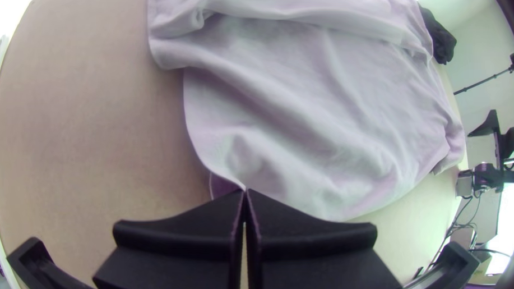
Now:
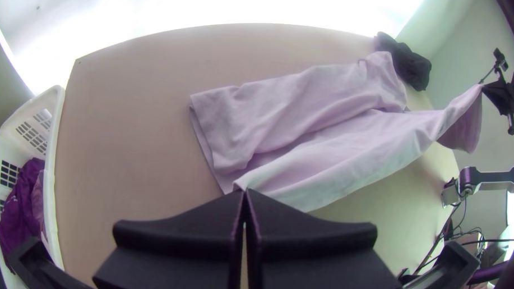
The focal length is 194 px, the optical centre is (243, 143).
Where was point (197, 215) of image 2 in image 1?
on the gripper
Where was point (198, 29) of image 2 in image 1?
out of view
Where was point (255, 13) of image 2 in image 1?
out of view
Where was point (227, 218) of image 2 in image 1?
on the gripper
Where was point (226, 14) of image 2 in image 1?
out of view
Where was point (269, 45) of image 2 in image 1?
out of view
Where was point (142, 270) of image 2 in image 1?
on the gripper
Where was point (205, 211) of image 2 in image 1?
on the gripper
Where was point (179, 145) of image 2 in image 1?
[125, 83]
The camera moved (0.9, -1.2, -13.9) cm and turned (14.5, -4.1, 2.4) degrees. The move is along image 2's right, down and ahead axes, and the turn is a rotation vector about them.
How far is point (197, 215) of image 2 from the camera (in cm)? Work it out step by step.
Match in image 1: it moves with the camera, so can't triangulate
Depth ≈ 6.3 cm
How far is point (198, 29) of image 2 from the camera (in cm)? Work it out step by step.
Match in image 1: out of view, so can't triangulate
Depth ≈ 41.9 cm
